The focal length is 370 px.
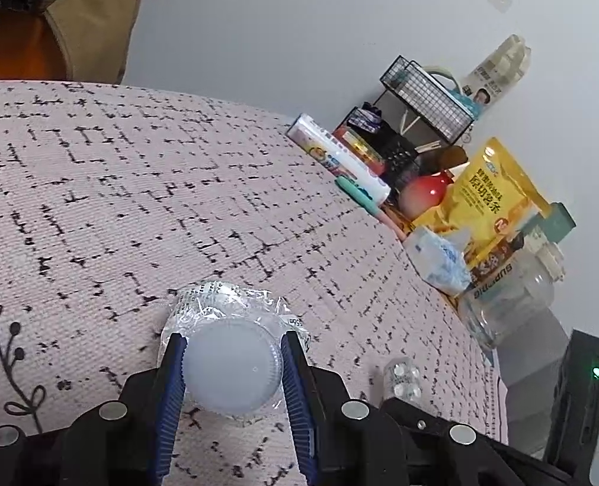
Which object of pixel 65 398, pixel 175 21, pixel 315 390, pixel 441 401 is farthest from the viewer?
pixel 175 21

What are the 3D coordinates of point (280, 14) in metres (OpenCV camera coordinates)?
(-0.030, -0.781, 1.075)

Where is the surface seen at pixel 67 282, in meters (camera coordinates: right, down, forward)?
(-0.116, 0.020, 0.156)

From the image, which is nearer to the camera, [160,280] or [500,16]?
[160,280]

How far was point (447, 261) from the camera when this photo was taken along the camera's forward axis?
1.827 ft

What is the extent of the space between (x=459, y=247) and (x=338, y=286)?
34.2 cm

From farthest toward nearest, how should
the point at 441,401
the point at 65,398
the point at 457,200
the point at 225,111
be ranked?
1. the point at 457,200
2. the point at 225,111
3. the point at 441,401
4. the point at 65,398

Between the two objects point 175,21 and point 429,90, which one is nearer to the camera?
point 429,90

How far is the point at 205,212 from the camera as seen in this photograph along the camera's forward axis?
282mm

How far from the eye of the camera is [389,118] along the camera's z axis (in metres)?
0.951

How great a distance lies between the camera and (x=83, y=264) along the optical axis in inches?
6.73

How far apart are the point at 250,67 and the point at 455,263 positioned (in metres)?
0.959

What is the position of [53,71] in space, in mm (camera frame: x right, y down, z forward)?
(-356, -268, 413)

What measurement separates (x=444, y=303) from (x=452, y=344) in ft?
0.356

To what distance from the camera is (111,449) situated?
5.8 cm

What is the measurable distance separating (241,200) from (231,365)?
246mm

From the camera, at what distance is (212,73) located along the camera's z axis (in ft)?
4.005

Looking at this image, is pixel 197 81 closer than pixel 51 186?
No

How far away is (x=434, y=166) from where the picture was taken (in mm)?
871

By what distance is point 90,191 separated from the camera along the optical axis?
0.208 meters

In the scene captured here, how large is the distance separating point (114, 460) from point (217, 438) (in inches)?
4.53

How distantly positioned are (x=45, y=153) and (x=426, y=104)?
2.862ft

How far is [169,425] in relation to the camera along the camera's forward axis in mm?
75
